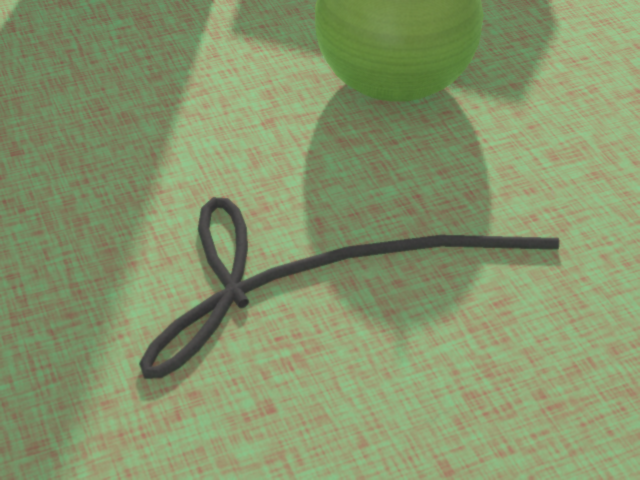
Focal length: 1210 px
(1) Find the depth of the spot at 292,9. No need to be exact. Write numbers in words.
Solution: Fifty-nine centimetres
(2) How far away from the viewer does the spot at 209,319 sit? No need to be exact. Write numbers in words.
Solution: Forty-three centimetres
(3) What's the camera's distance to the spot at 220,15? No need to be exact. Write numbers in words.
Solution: Fifty-eight centimetres
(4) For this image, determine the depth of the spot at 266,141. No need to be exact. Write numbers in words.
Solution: Fifty-one centimetres
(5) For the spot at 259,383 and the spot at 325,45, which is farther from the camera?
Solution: The spot at 325,45
